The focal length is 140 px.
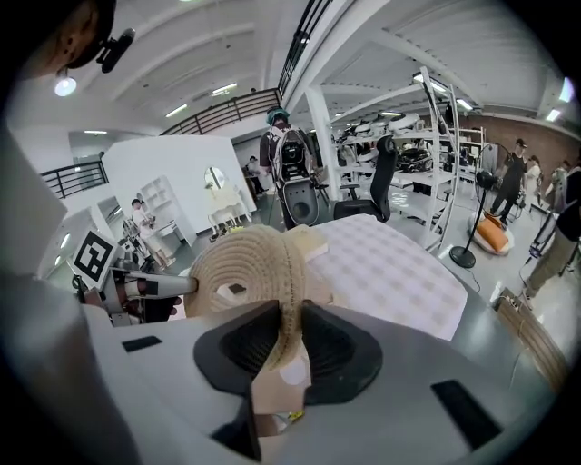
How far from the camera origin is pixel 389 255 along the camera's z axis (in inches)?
16.56

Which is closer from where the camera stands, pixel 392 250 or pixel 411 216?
pixel 392 250

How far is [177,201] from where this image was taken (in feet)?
9.700

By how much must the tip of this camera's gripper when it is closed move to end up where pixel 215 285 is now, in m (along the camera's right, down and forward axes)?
(-0.106, 0.023, 0.080)

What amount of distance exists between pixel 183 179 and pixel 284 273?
13.224ft

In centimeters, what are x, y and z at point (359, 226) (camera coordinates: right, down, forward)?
(33.2, -4.3, 62.3)

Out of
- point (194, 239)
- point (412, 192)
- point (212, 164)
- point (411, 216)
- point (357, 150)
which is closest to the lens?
point (412, 192)

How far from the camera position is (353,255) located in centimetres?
47.7

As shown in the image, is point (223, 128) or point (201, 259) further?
point (223, 128)

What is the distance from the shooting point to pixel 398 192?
174.3 cm

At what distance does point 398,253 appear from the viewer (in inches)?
16.18

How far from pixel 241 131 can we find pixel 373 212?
4.618m

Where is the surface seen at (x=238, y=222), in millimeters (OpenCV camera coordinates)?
(-1268, -328, 3229)

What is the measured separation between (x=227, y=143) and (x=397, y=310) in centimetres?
383.8

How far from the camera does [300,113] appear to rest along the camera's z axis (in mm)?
3642

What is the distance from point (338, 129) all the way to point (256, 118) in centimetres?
300.3

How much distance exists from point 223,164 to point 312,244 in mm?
3403

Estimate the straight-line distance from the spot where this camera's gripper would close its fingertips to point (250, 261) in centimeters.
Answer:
5.1

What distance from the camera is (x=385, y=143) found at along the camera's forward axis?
33.40 inches

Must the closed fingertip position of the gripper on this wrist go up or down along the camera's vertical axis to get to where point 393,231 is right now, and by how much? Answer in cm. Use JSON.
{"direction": "up", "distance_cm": 7.2}

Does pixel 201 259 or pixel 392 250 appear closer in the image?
pixel 201 259

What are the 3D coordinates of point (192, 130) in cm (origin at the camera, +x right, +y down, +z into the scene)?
(-331.9, -355.7, 337.1)

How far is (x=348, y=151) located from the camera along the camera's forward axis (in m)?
2.209

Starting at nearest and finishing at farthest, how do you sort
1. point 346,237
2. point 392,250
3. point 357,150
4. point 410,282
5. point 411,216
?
1. point 410,282
2. point 392,250
3. point 346,237
4. point 411,216
5. point 357,150

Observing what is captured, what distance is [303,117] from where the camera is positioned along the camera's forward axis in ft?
13.393

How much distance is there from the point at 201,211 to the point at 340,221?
3.636 meters

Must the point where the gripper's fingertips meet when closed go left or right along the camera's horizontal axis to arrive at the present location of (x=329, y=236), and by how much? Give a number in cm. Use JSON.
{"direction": "right", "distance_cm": 18.6}
